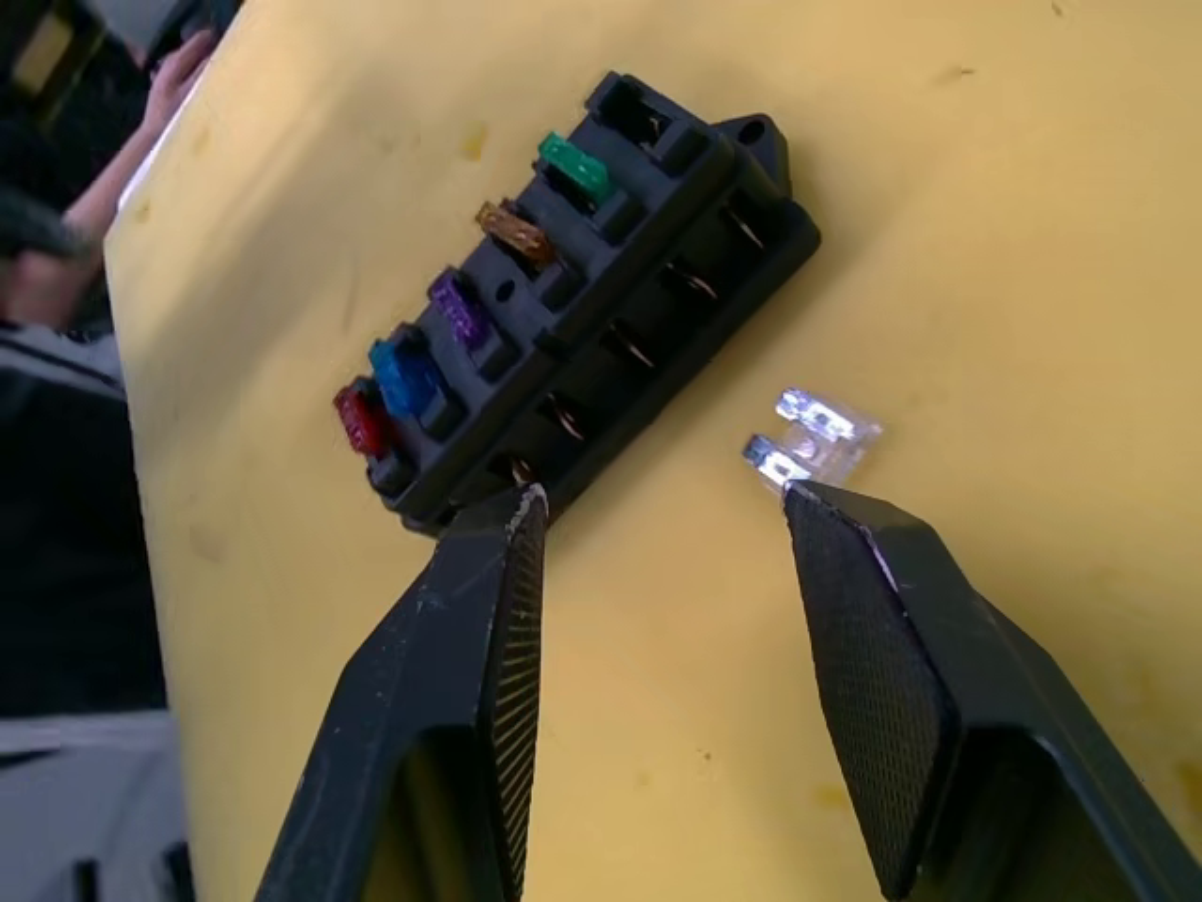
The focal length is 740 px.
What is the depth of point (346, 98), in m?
0.291
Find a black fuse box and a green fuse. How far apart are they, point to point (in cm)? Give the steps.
Black fuse box: pixel (665, 264), depth ≈ 13.1 cm
Green fuse: pixel (586, 170), depth ≈ 13.1 cm
Gap across the image ≈ 2.2 cm
Depth gap = 13.1 - 13.1 = 0.0 cm
Straight-line distance = sqrt(gap across the image^2 + depth gap^2) = sqrt(2.2^2 + 0.0^2) = 2.2 cm
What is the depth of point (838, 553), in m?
0.080
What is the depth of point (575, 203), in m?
0.138
